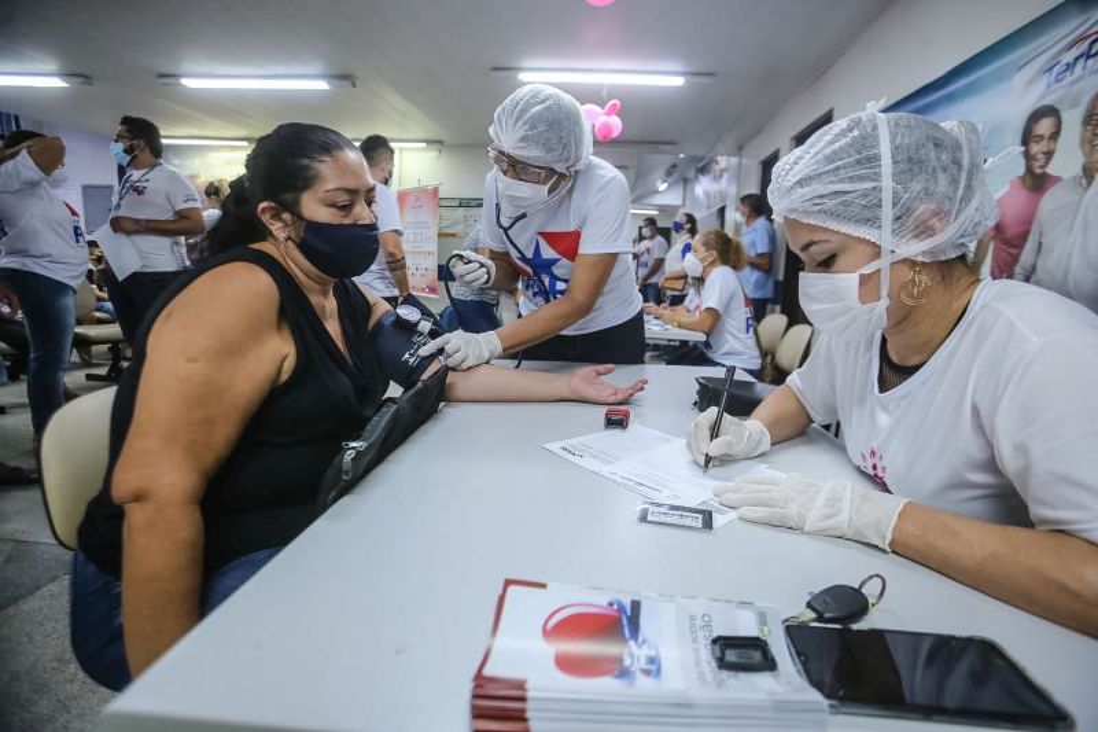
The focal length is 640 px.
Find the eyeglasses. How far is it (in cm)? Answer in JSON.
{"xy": [518, 166], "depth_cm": 132.8}
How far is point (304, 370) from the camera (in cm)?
78.4
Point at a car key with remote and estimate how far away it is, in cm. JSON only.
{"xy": [840, 603], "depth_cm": 54.9}
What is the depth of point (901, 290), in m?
0.770
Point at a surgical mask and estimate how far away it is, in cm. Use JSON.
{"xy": [842, 304], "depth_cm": 81.5}
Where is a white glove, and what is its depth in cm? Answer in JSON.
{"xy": [814, 506], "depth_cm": 69.4}
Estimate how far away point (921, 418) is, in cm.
76.1
